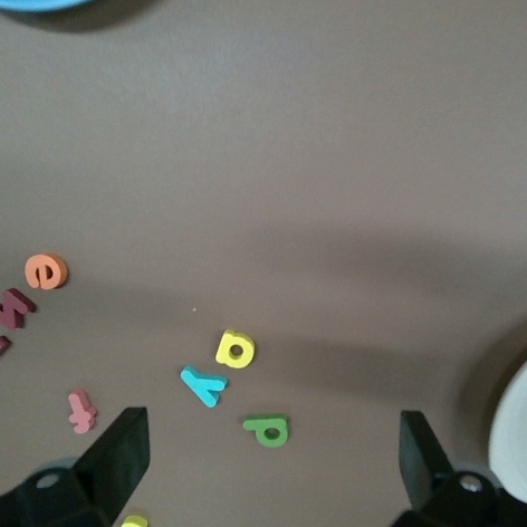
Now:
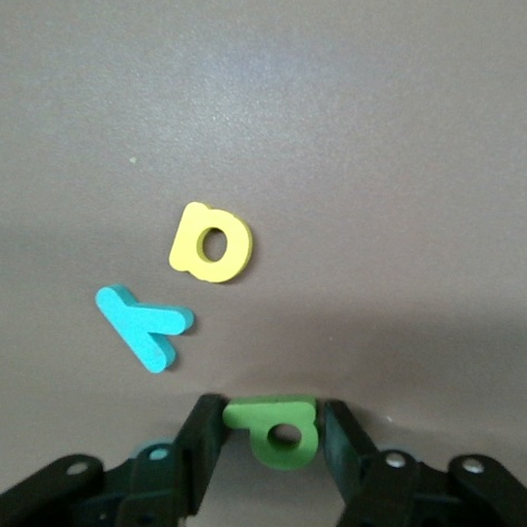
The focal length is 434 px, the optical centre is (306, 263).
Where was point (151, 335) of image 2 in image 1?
[208, 391]
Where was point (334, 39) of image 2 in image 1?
[291, 254]
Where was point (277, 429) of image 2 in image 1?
[268, 430]
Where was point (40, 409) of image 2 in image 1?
[151, 422]
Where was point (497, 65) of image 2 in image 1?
[368, 268]
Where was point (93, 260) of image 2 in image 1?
[175, 354]
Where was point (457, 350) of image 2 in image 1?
[351, 393]
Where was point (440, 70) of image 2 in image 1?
[342, 270]
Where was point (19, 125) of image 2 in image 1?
[133, 291]
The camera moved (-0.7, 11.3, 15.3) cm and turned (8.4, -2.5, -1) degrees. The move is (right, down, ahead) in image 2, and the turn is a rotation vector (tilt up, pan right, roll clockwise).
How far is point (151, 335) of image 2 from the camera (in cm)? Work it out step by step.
Match in image 1: (208, 391)
Lens distortion: small
With the camera's turn undone = (208, 391) rotated by (-8.4, 2.5, 1) degrees = (220, 461)
Disparity in y = 461 - 335 = 126 px
Pixels from centre = 461 - 263 = 198 px
Depth = (focal length · move down - pixels from centre · move ahead) / disparity = (434 · 11.3 - 198 · 15.3) / 126 = (4904.2 - 3029.4) / 126 = 1874.8 / 126 = 14.9 cm
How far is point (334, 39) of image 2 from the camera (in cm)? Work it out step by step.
Match in image 1: (291, 254)
Lens distortion: small
With the camera's turn undone = (291, 254) rotated by (-8.4, 2.5, 1) degrees = (310, 318)
Disparity in y = 318 - 39 = 279 px
Pixels from centre = 318 - 263 = 55 px
Depth = (focal length · move down - pixels from centre · move ahead) / disparity = (434 · 11.3 - 55 · 15.3) / 279 = (4904.2 - 841.5) / 279 = 4062.7 / 279 = 14.6 cm
